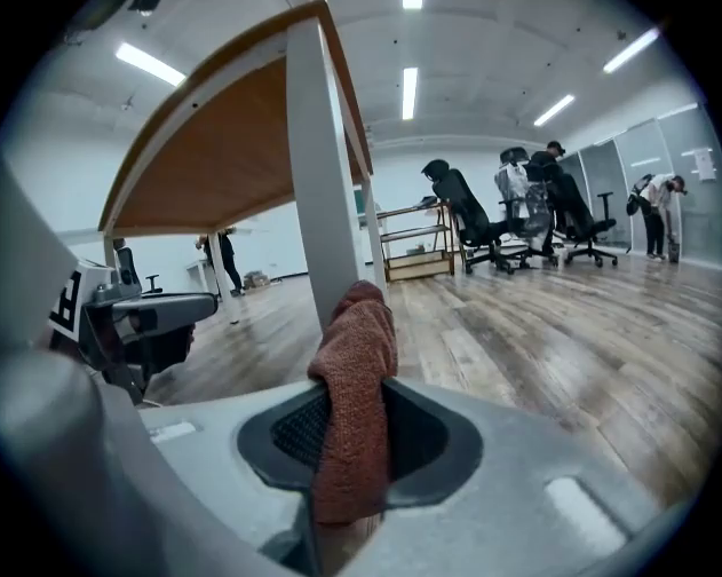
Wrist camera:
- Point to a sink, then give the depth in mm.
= no sink in view
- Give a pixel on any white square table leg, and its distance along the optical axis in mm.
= x=324, y=190, 148 millimeters
